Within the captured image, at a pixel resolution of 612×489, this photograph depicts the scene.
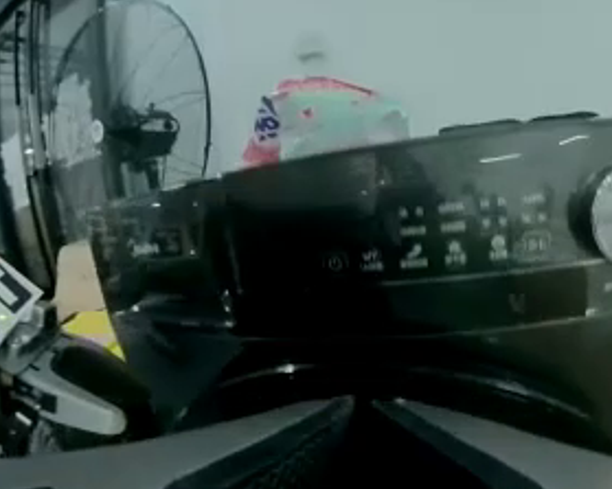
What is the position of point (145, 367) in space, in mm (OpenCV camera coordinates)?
(-184, 138, 360)

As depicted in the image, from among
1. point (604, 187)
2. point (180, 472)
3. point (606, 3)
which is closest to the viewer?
point (180, 472)

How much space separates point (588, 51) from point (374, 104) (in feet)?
2.830

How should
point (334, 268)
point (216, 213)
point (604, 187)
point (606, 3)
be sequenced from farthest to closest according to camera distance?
point (606, 3)
point (216, 213)
point (334, 268)
point (604, 187)

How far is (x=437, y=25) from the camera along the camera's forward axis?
79.6 centimetres

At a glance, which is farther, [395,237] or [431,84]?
[431,84]

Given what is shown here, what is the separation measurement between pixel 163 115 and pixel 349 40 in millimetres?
637

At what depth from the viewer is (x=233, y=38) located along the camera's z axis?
1037mm

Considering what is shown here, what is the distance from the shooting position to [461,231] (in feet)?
0.636

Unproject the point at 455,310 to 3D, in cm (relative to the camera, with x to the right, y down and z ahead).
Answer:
(10.1, 4.6, 20.9)

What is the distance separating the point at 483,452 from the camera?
6.7cm

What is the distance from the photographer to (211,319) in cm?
29.1

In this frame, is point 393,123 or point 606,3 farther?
point 606,3

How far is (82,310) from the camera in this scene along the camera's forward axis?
4.253 feet

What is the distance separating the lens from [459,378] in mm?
167

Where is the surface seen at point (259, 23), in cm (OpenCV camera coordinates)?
(-17.7, -73.0, 98.9)

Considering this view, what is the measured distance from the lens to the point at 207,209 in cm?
26.2

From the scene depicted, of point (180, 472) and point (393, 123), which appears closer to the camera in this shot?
point (180, 472)

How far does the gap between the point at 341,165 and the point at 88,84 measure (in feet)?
7.121

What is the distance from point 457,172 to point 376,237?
0.223 ft

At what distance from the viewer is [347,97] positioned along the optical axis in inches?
14.32

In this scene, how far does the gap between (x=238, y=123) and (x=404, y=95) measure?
0.570 meters

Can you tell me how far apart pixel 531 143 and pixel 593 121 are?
0.049m
